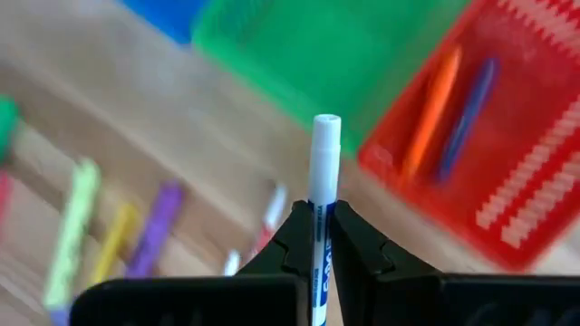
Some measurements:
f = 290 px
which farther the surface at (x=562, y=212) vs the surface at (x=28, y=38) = surface at (x=28, y=38)
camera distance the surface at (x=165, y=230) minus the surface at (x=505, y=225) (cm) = 4.2
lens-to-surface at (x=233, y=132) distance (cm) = 22.2
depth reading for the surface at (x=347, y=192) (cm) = 22.0
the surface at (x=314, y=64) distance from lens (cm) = 20.8
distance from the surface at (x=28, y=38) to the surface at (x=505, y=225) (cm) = 36.7
